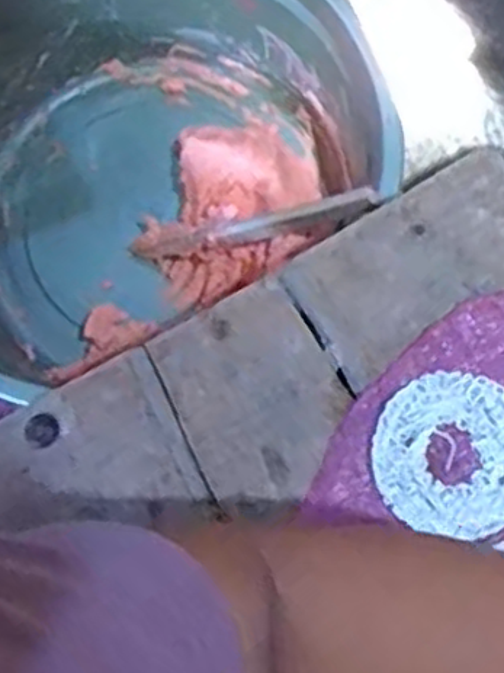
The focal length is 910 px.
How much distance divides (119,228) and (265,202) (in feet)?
0.602

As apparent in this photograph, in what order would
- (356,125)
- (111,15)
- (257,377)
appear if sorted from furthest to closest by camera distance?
1. (111,15)
2. (356,125)
3. (257,377)

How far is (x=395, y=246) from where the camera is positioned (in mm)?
491

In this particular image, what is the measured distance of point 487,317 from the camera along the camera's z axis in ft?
1.543

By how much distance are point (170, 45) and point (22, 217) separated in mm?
219

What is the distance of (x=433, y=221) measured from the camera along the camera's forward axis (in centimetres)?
48.8

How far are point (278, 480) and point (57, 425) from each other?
4.64 inches

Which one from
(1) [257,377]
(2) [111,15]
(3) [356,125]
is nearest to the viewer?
(1) [257,377]

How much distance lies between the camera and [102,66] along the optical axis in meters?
0.879

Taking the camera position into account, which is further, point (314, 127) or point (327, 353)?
point (314, 127)

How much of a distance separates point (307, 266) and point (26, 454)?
17.5cm

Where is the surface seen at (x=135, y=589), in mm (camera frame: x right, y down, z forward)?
(-35, 76, 281)

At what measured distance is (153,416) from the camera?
1.555ft

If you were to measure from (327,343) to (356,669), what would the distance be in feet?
0.696

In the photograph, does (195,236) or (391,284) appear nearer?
(391,284)

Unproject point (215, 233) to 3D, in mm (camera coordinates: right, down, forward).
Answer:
(-30, -85, 748)

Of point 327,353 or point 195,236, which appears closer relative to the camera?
point 327,353

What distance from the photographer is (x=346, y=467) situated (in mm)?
461

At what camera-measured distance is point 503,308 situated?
0.470 meters

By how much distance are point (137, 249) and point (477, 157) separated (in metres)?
0.388

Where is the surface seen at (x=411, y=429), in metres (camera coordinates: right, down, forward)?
(0.081, 0.047, 0.457)

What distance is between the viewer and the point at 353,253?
491mm

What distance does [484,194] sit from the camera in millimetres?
489
